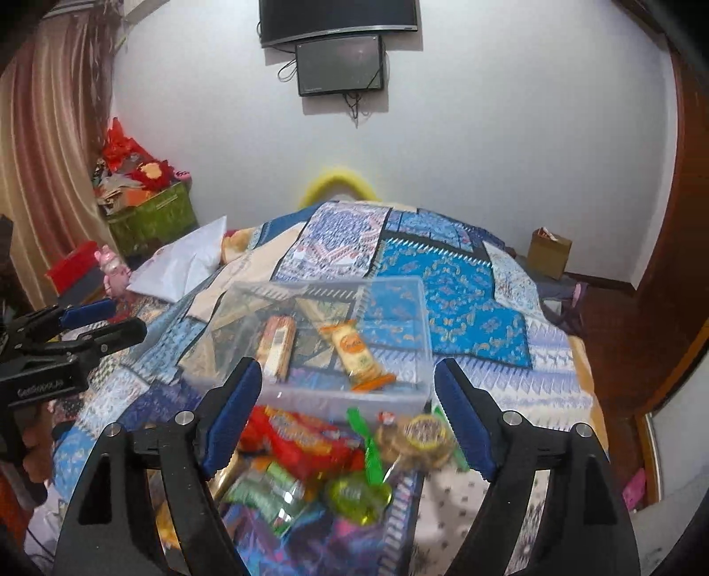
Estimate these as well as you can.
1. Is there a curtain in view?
Yes, on the left.
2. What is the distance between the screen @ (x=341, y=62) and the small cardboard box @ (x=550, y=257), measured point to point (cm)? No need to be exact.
127 cm
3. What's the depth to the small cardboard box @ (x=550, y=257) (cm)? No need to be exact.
99 cm
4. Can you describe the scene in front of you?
You are looking at a bedroom-like space with a large patterned bed cover, on which there are a clear plastic container and a pile of packaged items. Your two gripper jaws, with blue pads, are in the foreground, and another gripper is at the left. Behind the bed is a pale wall with dark screen-like panels mounted on it, and there is a striped curtain on the left.
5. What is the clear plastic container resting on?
The patterned bed cover.
